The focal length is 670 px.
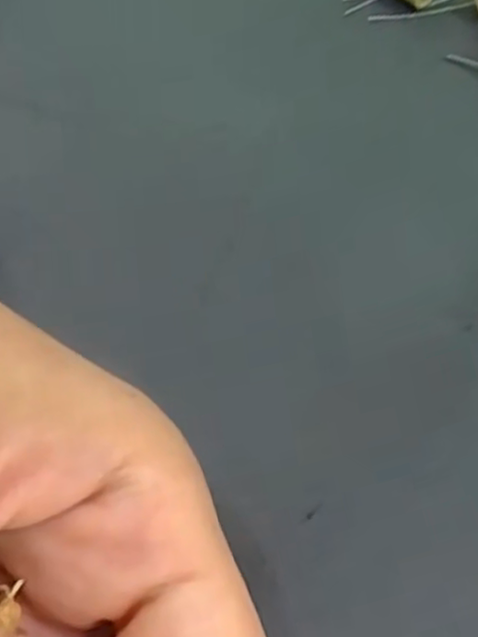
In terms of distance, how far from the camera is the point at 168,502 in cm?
8.7

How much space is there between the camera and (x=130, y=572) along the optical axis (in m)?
0.083

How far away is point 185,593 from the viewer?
81 millimetres

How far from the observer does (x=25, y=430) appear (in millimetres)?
84

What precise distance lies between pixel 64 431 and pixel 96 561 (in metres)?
0.017

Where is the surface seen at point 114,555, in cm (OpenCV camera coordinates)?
(-1.6, 3.0, 8.4)

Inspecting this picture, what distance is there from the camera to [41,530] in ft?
0.282

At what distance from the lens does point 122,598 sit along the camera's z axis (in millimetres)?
83

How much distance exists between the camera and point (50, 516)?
0.085 meters

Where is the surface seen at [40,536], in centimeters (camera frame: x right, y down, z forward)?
(-2.6, 2.8, 8.6)

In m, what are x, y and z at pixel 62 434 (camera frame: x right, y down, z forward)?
(-0.023, 0.015, 0.086)

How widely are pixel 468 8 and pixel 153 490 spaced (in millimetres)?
196

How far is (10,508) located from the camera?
83 mm

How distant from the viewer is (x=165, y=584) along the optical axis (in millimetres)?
82
